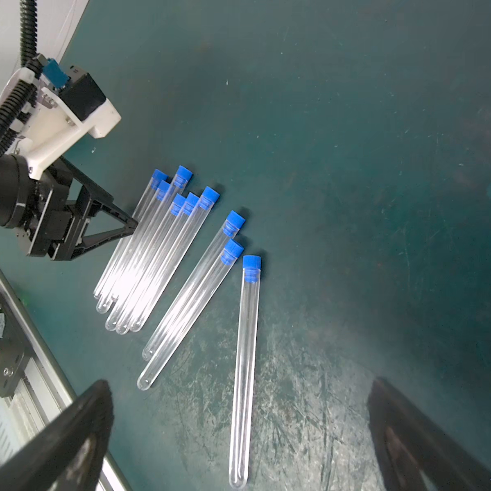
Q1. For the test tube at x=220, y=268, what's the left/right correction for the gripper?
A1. 0.016 m to the left

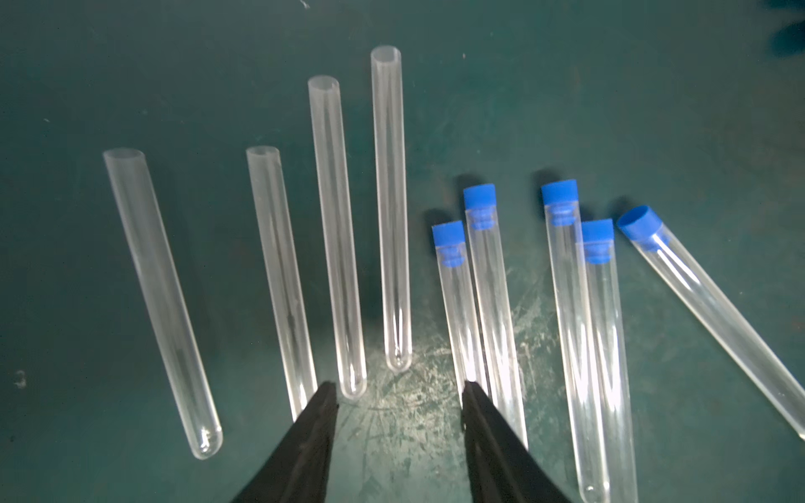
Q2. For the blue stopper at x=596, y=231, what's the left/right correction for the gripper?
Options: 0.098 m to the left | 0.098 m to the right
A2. 0.098 m to the right

